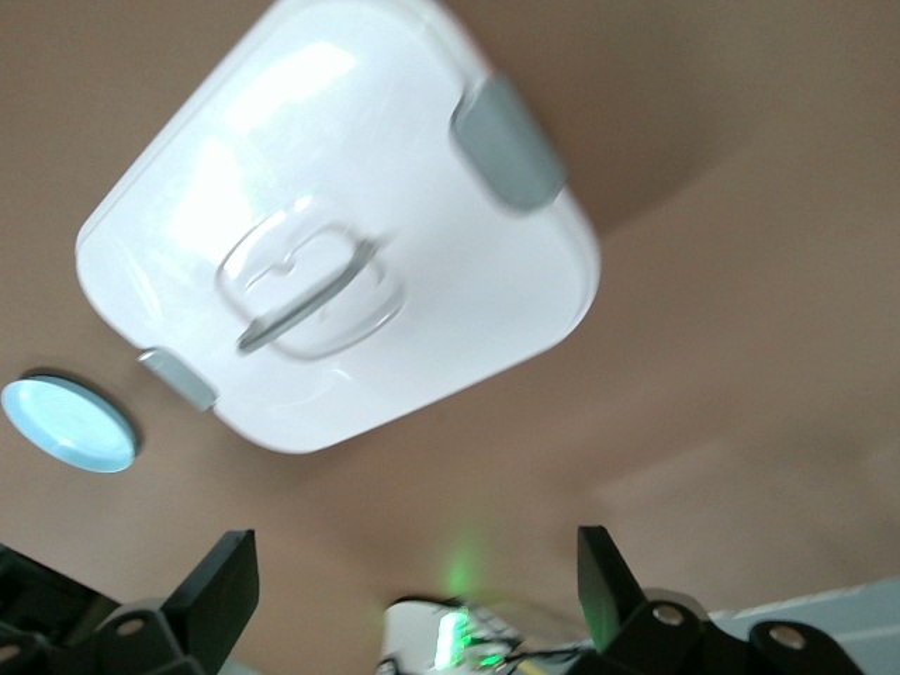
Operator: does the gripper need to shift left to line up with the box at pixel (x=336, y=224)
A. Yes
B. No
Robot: A.
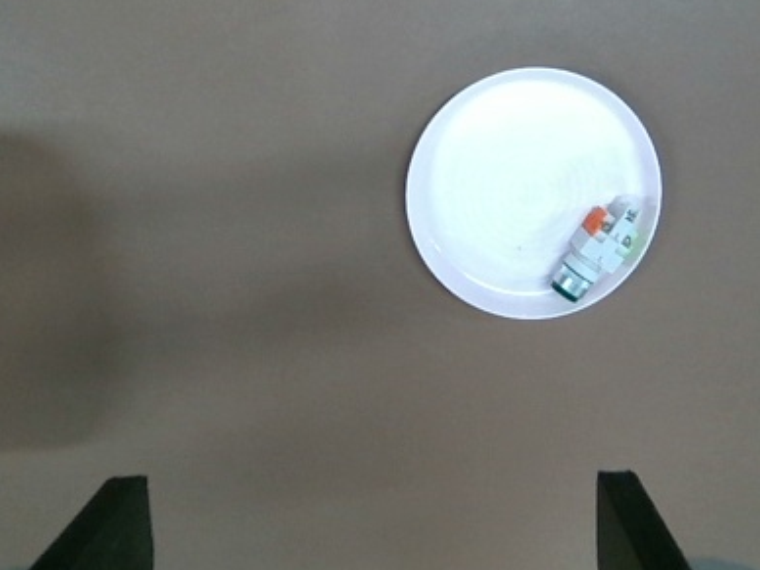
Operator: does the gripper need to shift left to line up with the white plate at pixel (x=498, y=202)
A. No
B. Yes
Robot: A.
